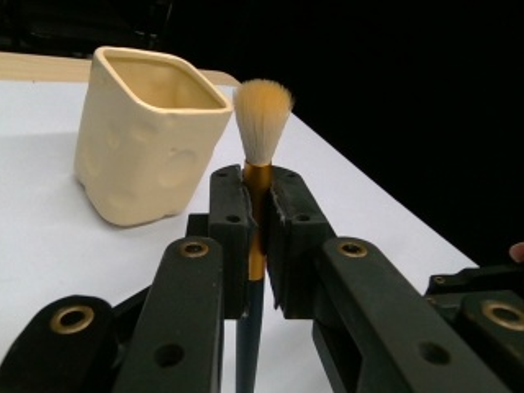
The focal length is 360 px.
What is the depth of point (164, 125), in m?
0.22
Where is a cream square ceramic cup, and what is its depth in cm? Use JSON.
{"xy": [158, 110], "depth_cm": 21.0}
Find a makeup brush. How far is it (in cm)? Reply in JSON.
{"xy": [262, 100], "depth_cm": 9.0}
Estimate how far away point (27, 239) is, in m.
0.24
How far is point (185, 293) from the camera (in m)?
0.06
